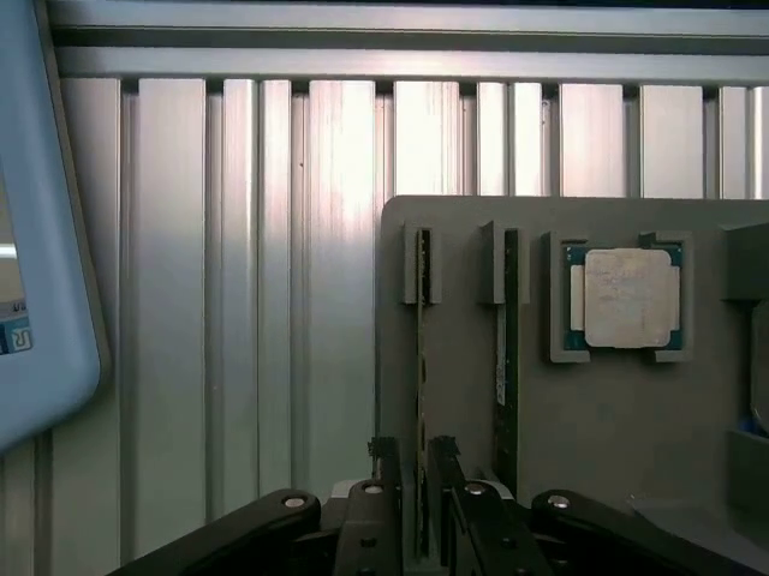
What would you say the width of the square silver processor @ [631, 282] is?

4 cm

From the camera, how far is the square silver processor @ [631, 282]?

20 cm

